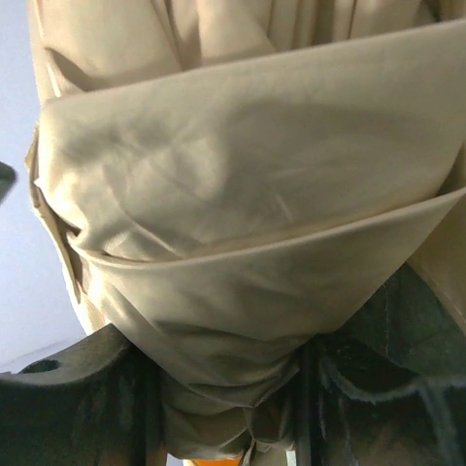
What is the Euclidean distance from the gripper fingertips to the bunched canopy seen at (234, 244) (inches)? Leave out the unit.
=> 3.2
